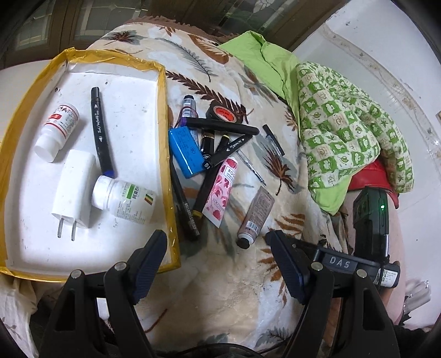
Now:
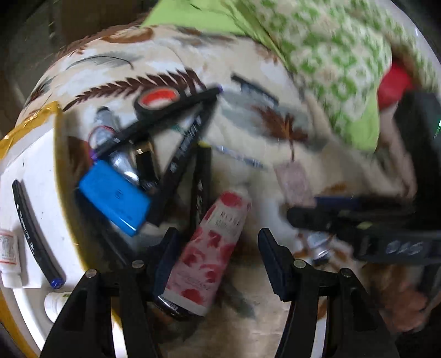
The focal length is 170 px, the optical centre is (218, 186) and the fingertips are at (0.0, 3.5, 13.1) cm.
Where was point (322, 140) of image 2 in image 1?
[300, 188]
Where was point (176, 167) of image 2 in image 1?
[222, 155]
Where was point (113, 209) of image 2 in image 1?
[185, 156]
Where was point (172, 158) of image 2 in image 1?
[220, 149]
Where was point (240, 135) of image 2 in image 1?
[257, 160]
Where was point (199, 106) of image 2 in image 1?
[244, 133]
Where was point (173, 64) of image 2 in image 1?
[235, 95]
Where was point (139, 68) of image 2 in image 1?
[214, 84]
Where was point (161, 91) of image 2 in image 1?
[225, 110]
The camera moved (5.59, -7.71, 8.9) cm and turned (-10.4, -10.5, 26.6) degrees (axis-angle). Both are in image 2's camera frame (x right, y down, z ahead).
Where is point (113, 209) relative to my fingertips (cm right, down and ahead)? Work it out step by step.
Same point in image 1: (185, 156)
Lens distortion: too large to triangulate
Estimated depth ≈ 11.1 cm
Right of the camera ≈ -8.1 cm
Down from the camera ≈ 1.8 cm
Offset = (right, down, depth) − fingertips = (-8.1, 1.8, 11.1) − (0.0, 3.5, 13.1) = (-8.1, -1.7, -2.0) cm
Between the fingers? no
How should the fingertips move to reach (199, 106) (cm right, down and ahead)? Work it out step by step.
Same point in image 1: (244, 133)
Lens distortion: small
With the camera's turn undone = (244, 133) rotated by (10.4, 10.5, -26.6) degrees = (242, 81)
Shift in x = 242 − 199 = 43 px
Pixels from centre = 242 − 218 = 24 px
Depth = (focal length × move right − pixels from centre × move ahead) / shift = (170 × 5.59 − 24 × 8.9) / 43 = (950.3 − 213.6) / 43 = 736.7 / 43 = 17.1 cm
Right of the camera ≈ -2.2 cm
Down from the camera ≈ -8.7 cm
Offset = (right, down, depth) − fingertips = (-2.2, -8.7, 17.1) − (0.0, 3.5, 13.1) = (-2.2, -12.2, 4.0) cm
Between the fingers? no
